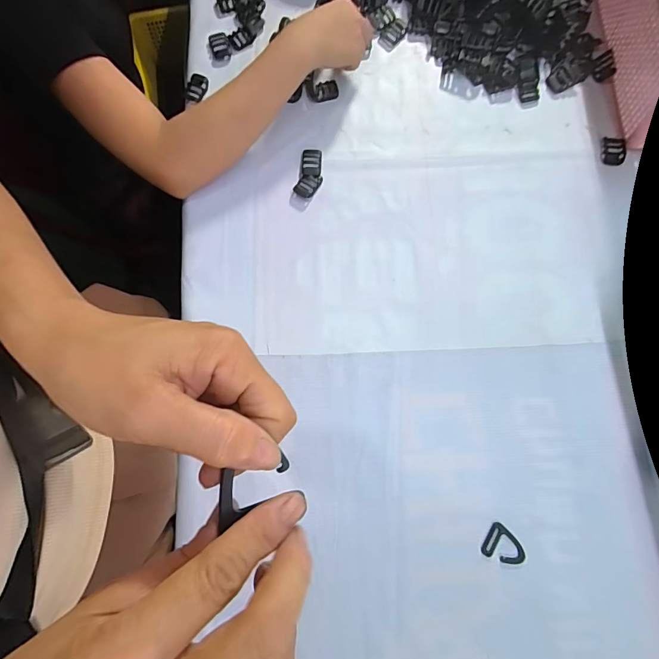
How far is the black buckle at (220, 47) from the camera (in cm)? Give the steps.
Opposite edges: (216, 33), (224, 61)
Actual span ≈ 4.0 cm
Apparent span = √((224 − 216)² + (61 − 33)²) = 29 px
Focal length ≈ 400 px
Depth = focal length × actual span / apparent span = 400 × 4.0 / 29 = 55.2 cm
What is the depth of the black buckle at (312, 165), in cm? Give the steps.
Opposite edges: (310, 149), (311, 176)
Actual span ≈ 3.5 cm
Apparent span = √((311 − 310)² + (176 − 149)²) = 27 px
Depth = focal length × actual span / apparent span = 400 × 3.5 / 27 = 51.9 cm
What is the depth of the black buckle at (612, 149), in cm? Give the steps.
Opposite edges: (613, 137), (613, 166)
Actual span ≈ 3.7 cm
Apparent span = 166 − 137 = 29 px
Depth = focal length × actual span / apparent span = 400 × 3.7 / 29 = 51.0 cm
